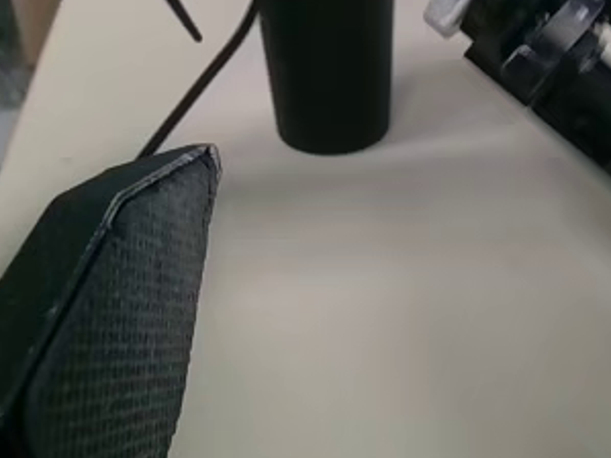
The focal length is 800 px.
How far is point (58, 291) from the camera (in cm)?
6.3
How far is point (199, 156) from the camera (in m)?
0.097
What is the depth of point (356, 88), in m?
0.378
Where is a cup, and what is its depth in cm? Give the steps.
Position in the image: (315, 23)
Opposite edges: (263, 35), (393, 8)
Size in pixels = sqrt((393 - 263)**2 + (35 - 8)**2) = 133 px
Physical size ~ 6.1 cm
Depth = focal length * physical size / size in pixels = 800 * 6.1 / 133 = 36.7 cm
